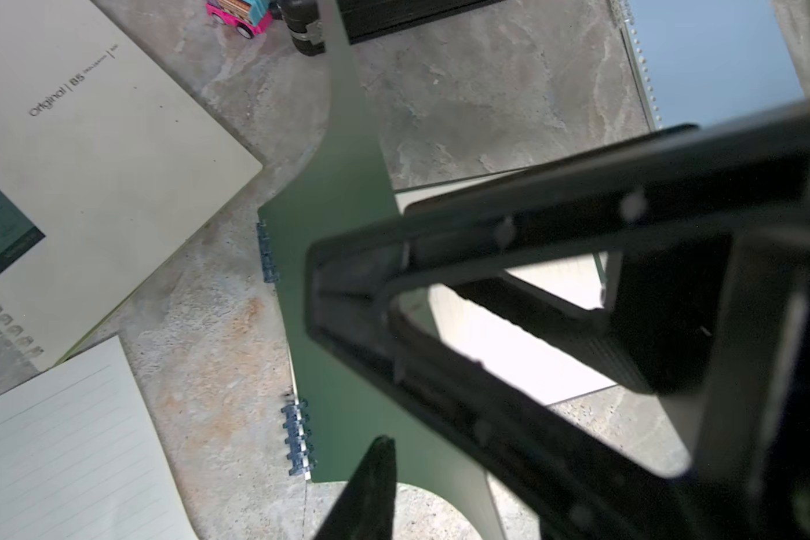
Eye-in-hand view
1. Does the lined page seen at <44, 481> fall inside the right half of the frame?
no
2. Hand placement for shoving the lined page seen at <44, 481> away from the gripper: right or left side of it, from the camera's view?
right
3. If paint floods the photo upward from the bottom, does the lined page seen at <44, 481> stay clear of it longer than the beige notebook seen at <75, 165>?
no
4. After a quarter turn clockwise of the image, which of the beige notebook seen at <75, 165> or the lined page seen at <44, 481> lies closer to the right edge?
the beige notebook
